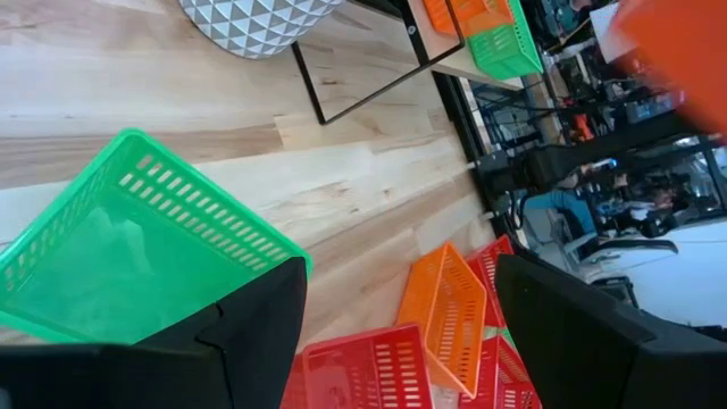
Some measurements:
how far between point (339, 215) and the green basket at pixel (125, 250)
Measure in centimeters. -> Around 21.5 cm
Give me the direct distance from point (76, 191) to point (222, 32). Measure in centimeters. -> Around 20.9 cm
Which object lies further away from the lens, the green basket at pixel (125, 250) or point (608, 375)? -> The green basket at pixel (125, 250)
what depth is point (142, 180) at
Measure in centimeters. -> Around 23.8 cm
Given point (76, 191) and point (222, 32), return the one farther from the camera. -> Point (222, 32)
